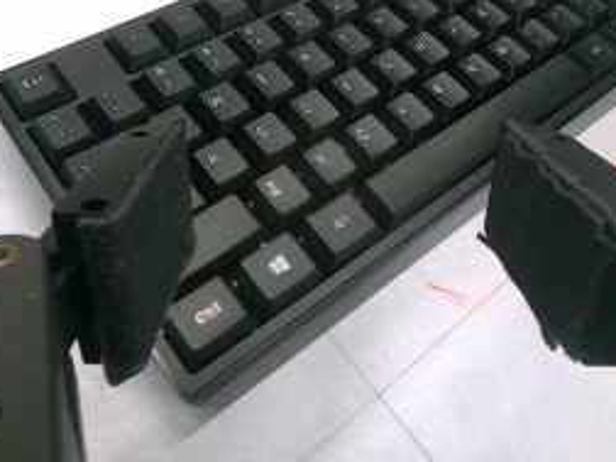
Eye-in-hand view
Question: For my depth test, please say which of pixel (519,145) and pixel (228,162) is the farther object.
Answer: Pixel (228,162)

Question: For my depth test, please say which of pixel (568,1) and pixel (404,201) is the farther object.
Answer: Pixel (568,1)

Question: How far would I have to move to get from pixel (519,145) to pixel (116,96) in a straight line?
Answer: 12.8 cm

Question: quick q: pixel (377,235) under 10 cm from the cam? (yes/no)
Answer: No

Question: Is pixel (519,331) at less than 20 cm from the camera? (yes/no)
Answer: Yes

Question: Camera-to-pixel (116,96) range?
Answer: 17.0 cm

